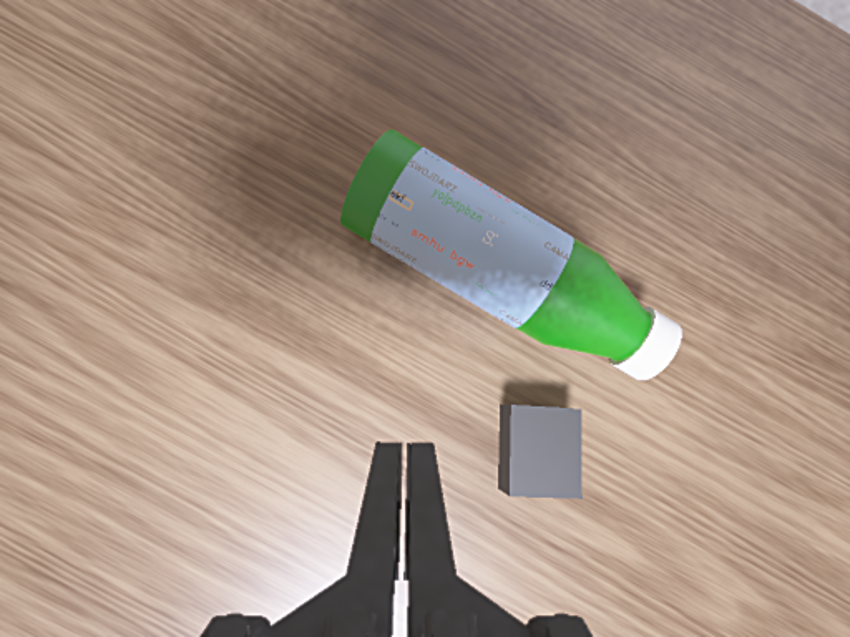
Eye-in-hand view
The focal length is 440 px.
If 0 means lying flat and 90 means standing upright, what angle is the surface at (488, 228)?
4°.
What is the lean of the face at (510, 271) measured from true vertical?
60°.
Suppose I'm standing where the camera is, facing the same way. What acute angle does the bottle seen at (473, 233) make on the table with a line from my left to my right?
30°.
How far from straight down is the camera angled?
13°.
